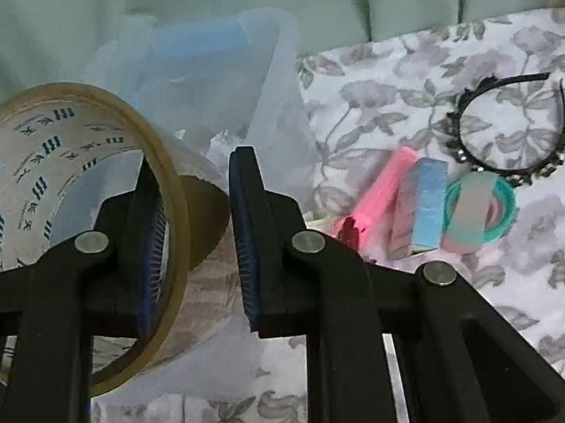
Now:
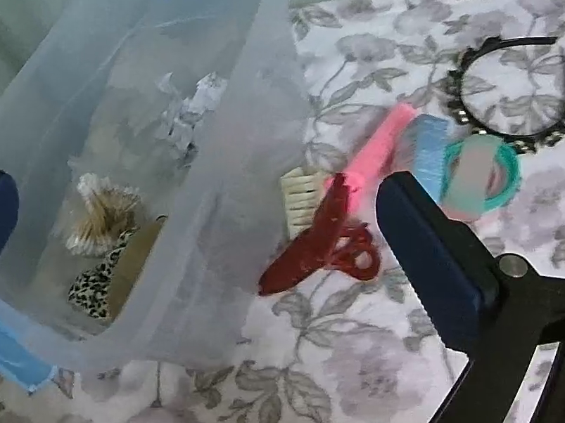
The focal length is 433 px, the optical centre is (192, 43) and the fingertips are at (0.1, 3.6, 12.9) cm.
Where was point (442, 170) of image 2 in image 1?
[443, 208]
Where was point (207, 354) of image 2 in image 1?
[227, 387]
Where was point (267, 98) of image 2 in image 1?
[279, 148]
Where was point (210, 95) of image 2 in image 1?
[222, 152]
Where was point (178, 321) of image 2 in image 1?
[200, 358]
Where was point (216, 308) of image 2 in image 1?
[235, 345]
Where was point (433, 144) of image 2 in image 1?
[434, 184]
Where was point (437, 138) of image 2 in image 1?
[437, 178]
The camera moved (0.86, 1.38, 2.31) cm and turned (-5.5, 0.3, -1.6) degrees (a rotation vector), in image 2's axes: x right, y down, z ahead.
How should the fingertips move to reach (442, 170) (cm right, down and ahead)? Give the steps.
Same point in image 1: (443, 208)
Lens distortion: too large to triangulate
Depth ≈ 25.7 cm
Right of the camera ≈ 17.5 cm
Down from the camera ≈ 8.9 cm
Offset = (right, down, depth) - fingertips = (17.5, 8.9, 25.7) - (0.1, 3.6, 12.9) = (17.4, 5.3, 12.8) cm
Between the fingers? no
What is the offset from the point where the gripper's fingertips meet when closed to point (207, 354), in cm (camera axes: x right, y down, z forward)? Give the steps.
Same point in image 1: (227, 387)
Lens distortion: too large to triangulate
Depth ≈ 23.4 cm
Right of the camera ≈ 1.0 cm
Down from the camera ≈ 20.8 cm
Offset = (right, down, depth) - fingertips = (1.0, 20.8, 23.4) - (0.1, 3.6, 12.9) = (0.9, 17.2, 10.5) cm
Between the fingers? no
